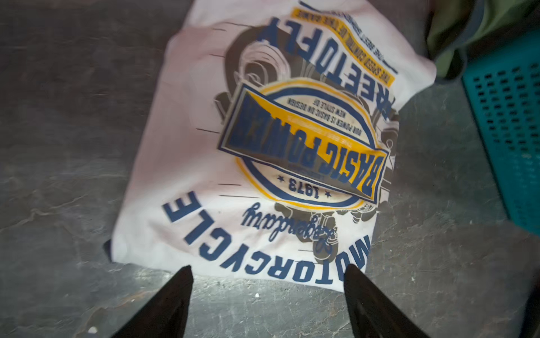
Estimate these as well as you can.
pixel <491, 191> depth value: 32 centimeters
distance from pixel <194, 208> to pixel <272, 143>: 9 centimeters
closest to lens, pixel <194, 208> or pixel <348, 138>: pixel <194, 208>
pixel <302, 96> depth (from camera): 19 centimeters
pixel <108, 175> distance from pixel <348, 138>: 24 centimeters
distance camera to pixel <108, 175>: 17 centimeters
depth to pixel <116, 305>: 18 centimeters
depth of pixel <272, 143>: 18 centimeters
